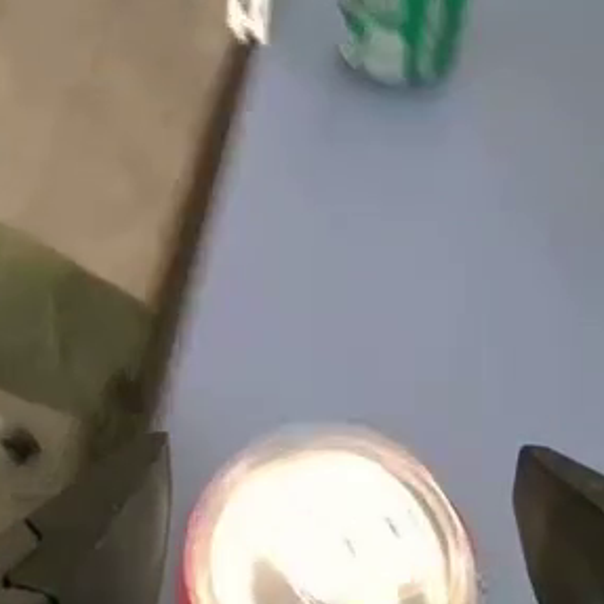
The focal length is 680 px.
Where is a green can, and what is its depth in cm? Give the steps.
Pixel: (403, 11)
Edge pixels: (346, 31), (461, 31)
Apparent span = 461 - 346 = 115 px
True span ~ 5.8 cm
Depth = focal length * true span / apparent span = 680 * 5.8 / 115 = 34.3 cm
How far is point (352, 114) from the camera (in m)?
0.369
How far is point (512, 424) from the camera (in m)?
0.281
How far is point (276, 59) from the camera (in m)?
0.393
